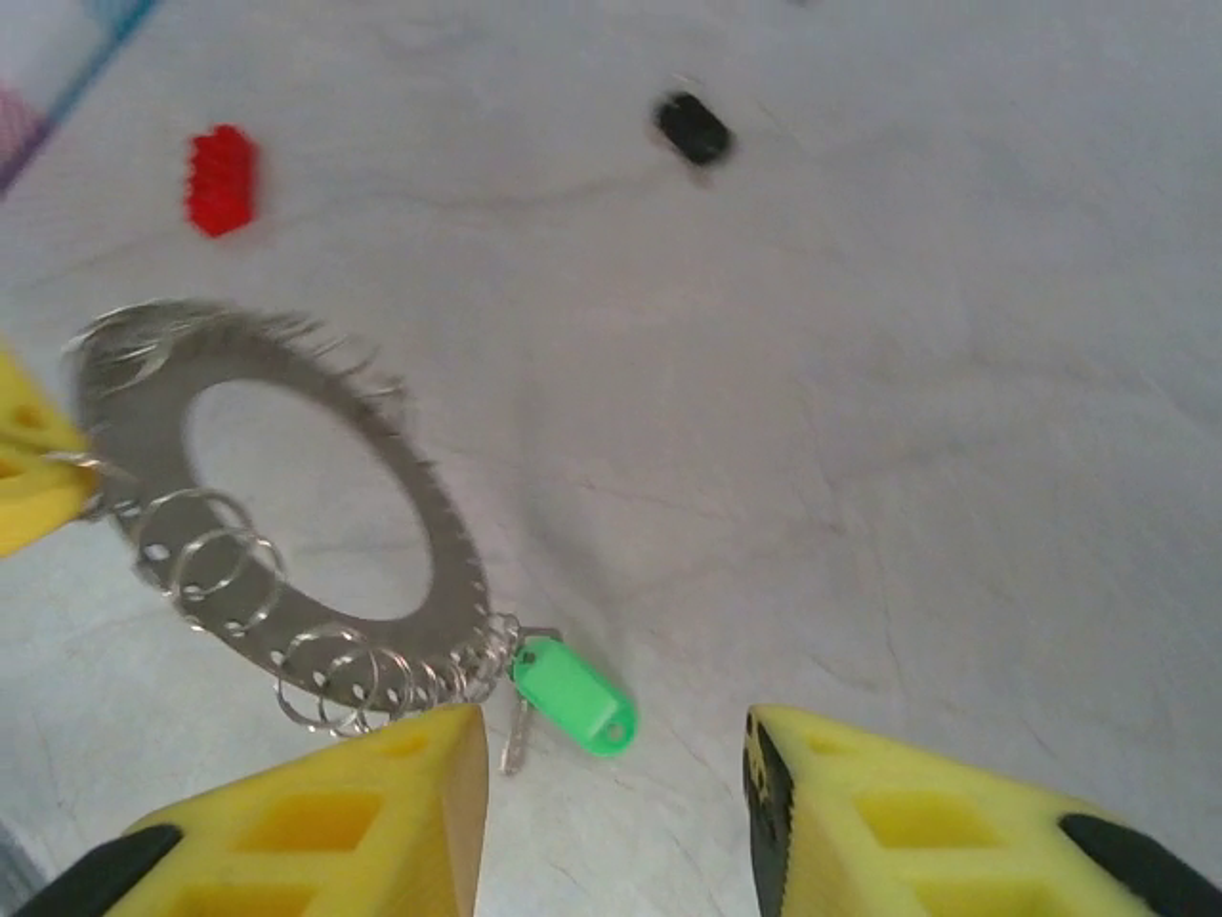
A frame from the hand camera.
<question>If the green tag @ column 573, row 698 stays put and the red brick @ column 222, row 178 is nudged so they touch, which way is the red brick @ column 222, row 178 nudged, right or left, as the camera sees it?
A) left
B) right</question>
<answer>B</answer>
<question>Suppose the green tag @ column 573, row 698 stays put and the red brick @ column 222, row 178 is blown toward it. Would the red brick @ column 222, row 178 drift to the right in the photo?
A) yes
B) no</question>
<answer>A</answer>
